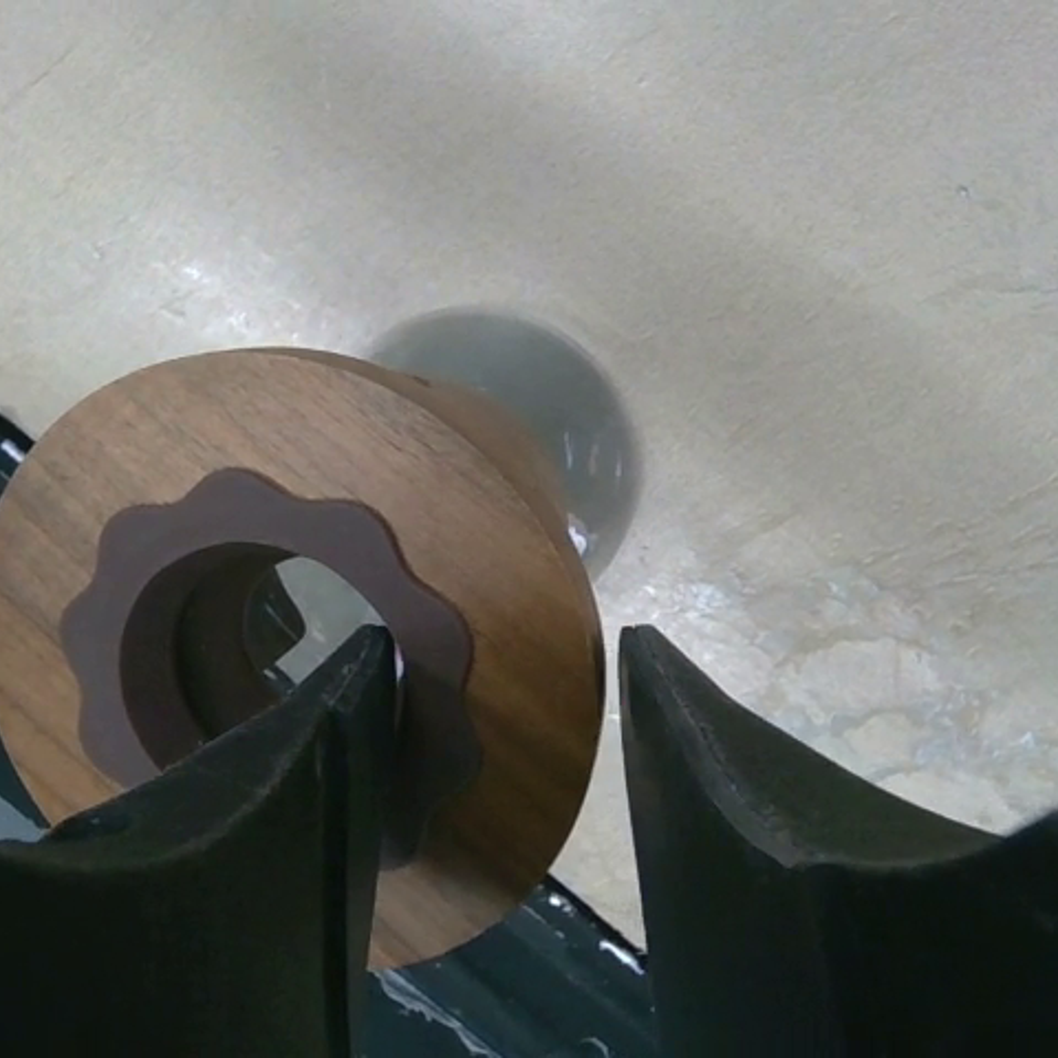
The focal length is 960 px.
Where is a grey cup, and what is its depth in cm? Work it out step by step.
Location: (547, 408)
Endpoints: (437, 314), (636, 508)
Size in pixels = √((636 - 437)² + (508 - 314)²) = 278 px
Physical size ≈ 7.8 cm
Distance = focal length · physical size / size in pixels = 960 · 7.8 / 278 = 26.9 cm
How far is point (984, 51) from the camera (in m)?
0.23
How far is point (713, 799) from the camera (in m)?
0.08
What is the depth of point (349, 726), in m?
0.10
